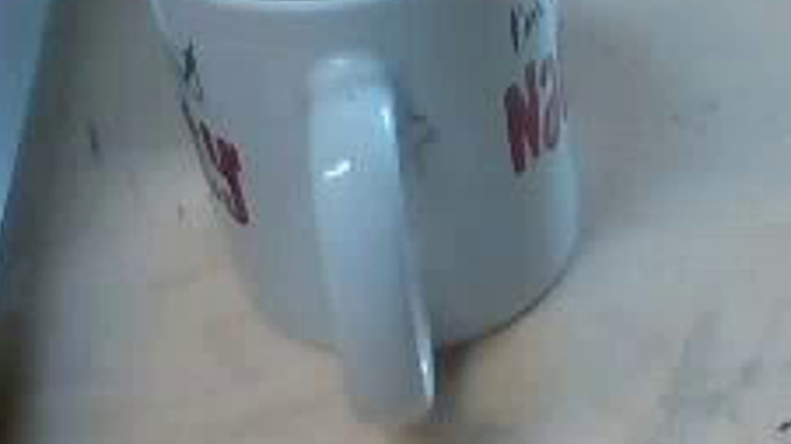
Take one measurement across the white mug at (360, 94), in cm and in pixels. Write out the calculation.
Physical size ≈ 7.6 cm
Edge pixels: (196, 143), (555, 37)
Apparent size = √((555 − 196)² + (143 − 37)²) = 374 px
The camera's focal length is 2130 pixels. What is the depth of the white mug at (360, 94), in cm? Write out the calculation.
Depth = focal length × physical size ÷ apparent size = 2130 × 7.6 ÷ 374 = 43.3 cm
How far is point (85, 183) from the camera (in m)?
0.517
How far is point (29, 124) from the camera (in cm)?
53.2
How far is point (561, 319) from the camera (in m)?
0.473
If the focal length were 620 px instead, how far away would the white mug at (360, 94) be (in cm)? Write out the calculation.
Depth = focal length × physical size ÷ apparent size = 620 × 7.6 ÷ 374 = 12.6 cm
